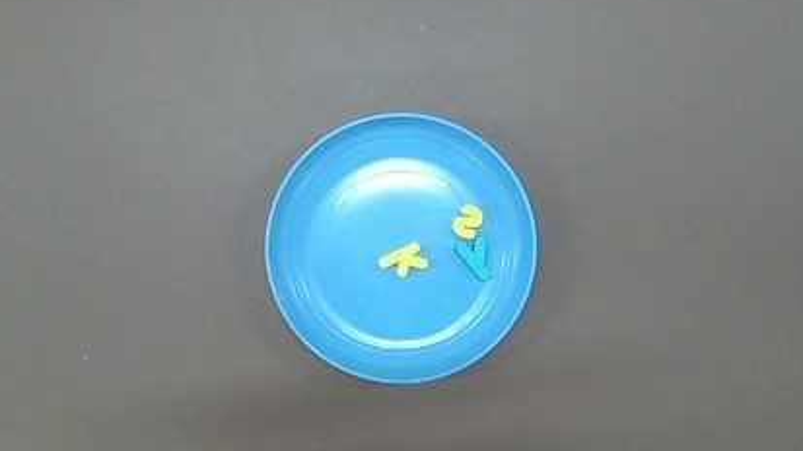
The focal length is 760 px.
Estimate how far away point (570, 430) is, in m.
0.585
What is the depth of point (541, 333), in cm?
57.8
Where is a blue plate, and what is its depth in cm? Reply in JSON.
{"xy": [403, 243], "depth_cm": 56.4}
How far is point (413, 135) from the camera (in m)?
0.550
